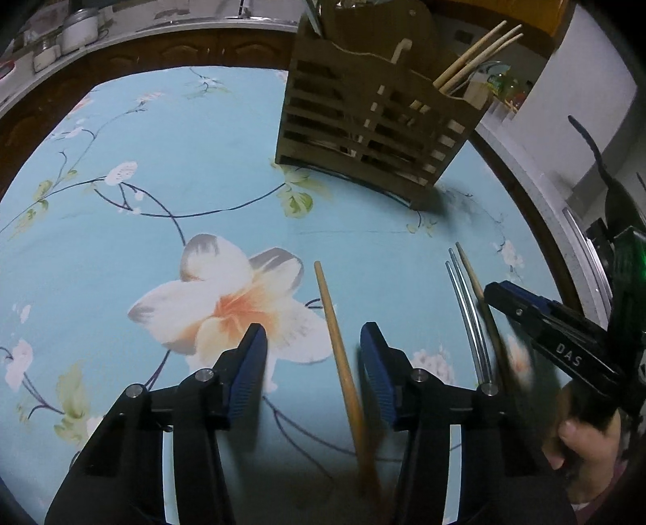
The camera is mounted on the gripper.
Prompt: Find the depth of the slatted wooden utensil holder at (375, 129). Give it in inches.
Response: 6.6 in

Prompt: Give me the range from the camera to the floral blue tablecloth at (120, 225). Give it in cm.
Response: 13.8 cm

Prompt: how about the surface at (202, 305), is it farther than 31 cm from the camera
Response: nope

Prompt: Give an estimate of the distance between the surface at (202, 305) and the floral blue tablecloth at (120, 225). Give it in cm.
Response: 9.0 cm

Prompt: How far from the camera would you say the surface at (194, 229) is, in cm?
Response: 15.2 cm

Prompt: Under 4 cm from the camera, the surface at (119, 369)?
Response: nope

